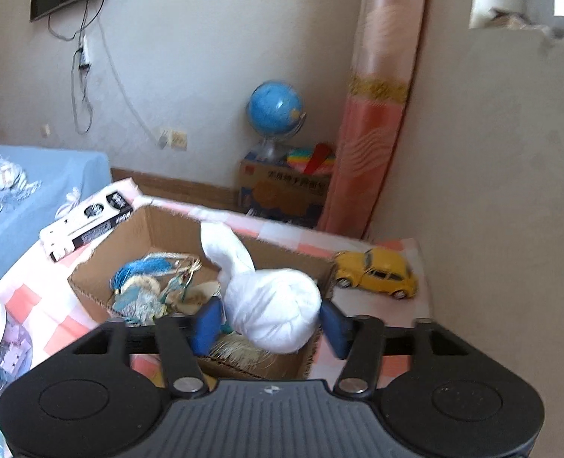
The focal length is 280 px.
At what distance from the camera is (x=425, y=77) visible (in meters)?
0.497

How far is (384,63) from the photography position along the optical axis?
0.551 m

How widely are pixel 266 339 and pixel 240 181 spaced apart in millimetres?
962

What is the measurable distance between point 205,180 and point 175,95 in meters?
0.455

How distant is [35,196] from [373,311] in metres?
0.832

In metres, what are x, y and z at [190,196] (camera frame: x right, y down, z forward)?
(-0.471, -0.170, 1.390)

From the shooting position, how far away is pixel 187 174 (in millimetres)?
1355

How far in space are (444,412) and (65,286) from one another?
1.274ft

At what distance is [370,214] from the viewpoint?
2.694ft

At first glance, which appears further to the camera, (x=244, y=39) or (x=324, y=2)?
(x=244, y=39)

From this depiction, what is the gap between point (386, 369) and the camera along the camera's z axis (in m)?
0.247

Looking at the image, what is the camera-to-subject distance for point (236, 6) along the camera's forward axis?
0.837 metres

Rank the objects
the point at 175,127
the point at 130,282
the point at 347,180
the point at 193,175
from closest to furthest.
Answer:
1. the point at 130,282
2. the point at 347,180
3. the point at 175,127
4. the point at 193,175

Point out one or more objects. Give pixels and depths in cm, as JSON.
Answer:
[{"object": "yellow toy car", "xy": [377, 273], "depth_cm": 31.5}]

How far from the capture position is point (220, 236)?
6.06 inches

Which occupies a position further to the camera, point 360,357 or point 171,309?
point 171,309

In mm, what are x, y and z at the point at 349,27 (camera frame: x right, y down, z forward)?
(256, -752, 820)

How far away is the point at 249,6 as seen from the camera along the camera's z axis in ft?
2.723
